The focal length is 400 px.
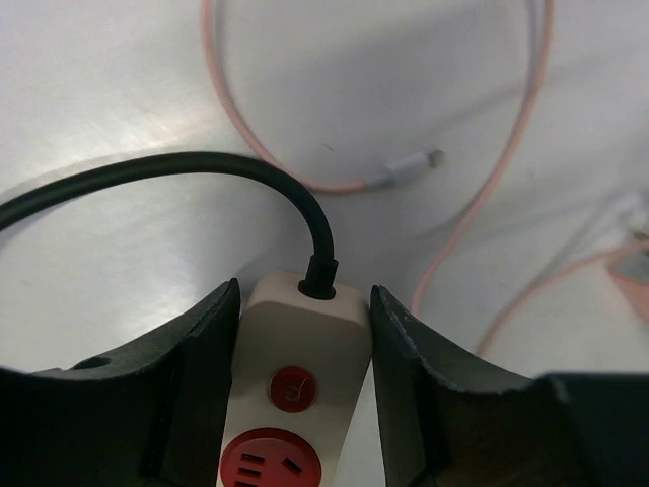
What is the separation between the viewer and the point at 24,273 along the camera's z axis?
144 millimetres

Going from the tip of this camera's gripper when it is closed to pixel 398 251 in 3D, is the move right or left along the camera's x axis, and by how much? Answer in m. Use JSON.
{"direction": "right", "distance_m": 0.036}

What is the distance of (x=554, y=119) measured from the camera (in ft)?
0.505

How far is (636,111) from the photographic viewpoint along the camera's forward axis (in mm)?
157

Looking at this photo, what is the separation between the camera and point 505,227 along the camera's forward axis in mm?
164

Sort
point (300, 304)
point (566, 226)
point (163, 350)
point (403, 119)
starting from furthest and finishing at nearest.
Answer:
point (566, 226), point (403, 119), point (300, 304), point (163, 350)

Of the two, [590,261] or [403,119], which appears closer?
[403,119]

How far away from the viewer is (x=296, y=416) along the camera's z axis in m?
0.128

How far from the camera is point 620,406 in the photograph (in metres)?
0.032

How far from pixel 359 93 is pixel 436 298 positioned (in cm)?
8.9

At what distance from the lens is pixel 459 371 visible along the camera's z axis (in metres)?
0.072

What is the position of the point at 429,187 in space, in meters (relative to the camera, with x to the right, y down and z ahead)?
(0.042, -0.023, 0.155)

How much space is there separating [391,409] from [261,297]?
0.164ft

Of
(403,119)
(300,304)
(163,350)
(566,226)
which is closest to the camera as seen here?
(163,350)

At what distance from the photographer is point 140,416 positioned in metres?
0.068

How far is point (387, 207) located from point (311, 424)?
0.083 meters

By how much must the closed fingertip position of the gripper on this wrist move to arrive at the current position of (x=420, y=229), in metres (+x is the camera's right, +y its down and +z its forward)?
(0.045, -0.024, 0.011)

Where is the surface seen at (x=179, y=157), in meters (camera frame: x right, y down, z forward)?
(-0.050, -0.031, 0.139)

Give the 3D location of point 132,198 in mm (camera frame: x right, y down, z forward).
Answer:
(-68, -17, 142)

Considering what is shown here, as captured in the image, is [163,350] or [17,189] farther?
[17,189]

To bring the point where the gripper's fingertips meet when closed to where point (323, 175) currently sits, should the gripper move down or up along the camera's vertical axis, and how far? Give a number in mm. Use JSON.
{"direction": "up", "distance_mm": 44}

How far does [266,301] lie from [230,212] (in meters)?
0.043

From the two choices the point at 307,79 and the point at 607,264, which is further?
the point at 607,264

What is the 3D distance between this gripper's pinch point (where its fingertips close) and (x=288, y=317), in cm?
2.9

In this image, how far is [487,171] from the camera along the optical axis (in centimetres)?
15.6

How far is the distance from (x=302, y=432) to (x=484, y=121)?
5.13 inches

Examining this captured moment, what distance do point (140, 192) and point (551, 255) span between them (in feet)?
0.553
